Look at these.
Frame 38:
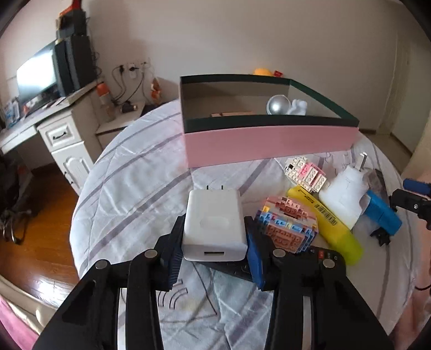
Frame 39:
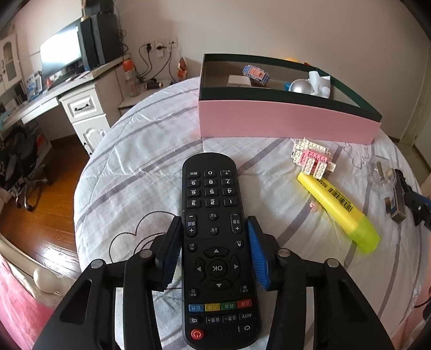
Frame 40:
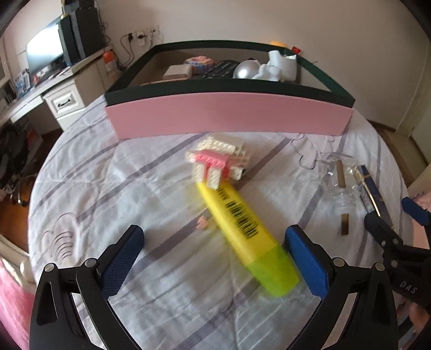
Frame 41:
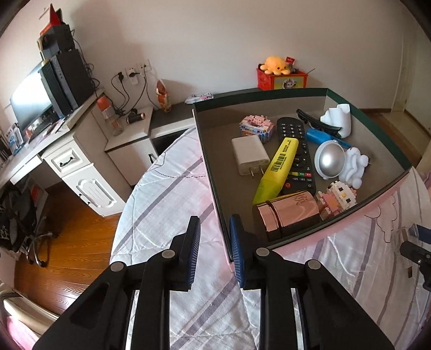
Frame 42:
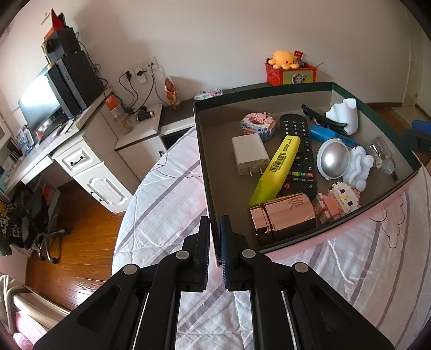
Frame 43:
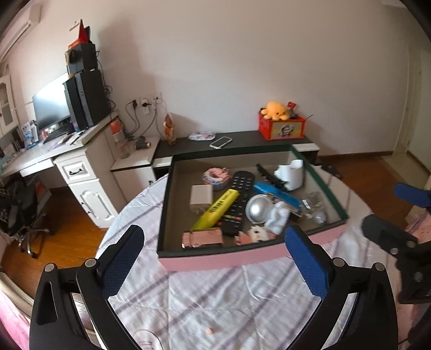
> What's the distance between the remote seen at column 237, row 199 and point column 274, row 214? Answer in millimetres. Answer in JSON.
{"result_mm": 82}
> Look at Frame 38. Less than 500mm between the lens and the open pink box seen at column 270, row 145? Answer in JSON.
{"result": true}
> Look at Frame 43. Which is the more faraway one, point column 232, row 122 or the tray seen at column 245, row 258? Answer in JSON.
{"result": "point column 232, row 122"}
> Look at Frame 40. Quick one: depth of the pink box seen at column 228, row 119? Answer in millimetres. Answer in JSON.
{"result_mm": 162}
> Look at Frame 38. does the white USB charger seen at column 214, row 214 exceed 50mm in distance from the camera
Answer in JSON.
{"result": true}
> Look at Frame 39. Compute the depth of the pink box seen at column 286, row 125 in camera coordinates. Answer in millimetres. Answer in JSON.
{"result_mm": 178}
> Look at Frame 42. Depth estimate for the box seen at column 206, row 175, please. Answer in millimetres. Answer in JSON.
{"result_mm": 152}
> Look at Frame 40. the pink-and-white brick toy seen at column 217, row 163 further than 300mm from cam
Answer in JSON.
{"result": false}
